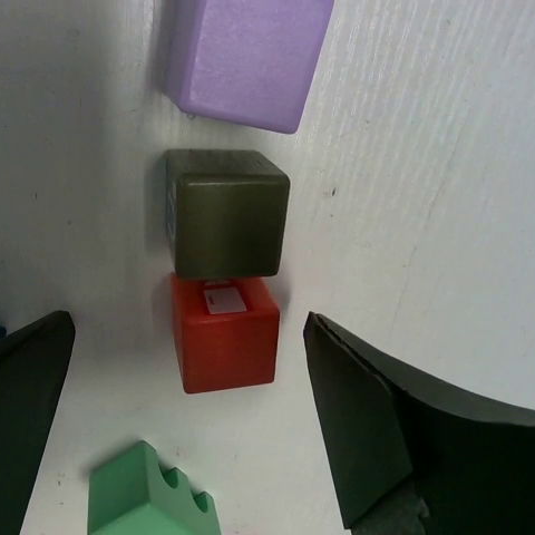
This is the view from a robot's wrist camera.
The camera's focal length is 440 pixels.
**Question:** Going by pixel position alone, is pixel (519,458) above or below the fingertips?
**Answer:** below

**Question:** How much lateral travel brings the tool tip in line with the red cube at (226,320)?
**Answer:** right 12 mm

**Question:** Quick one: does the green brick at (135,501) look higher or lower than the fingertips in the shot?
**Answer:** lower

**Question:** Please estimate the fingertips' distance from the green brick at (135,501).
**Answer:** ~74 mm

